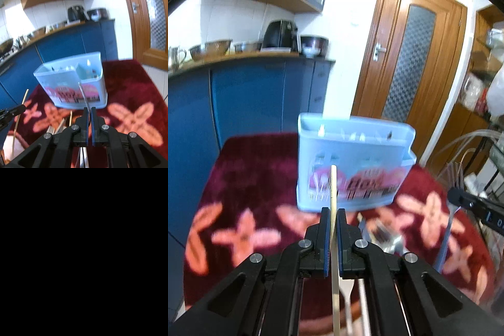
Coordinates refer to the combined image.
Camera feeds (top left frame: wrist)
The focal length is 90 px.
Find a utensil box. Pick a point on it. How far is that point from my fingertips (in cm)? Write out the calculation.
Where the fingertips would meet: at (89, 111), depth ≈ 12.9 cm
Utensil box: at (72, 85), depth ≈ 21.4 cm
Forward = object depth - fingertip depth = 21.4 - 12.9 = 8.5 cm
Right of the fingertips ≈ -4.1 cm
Down from the fingertips ≈ -4.1 cm
Distance = sqrt(forward^2 + right^2 + down^2) = sqrt(8.5^2 + (-4.1)^2 + (-4.1)^2) = 10.3 cm
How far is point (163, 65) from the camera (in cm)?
104.2
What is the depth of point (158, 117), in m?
0.177
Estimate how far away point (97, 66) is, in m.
0.238
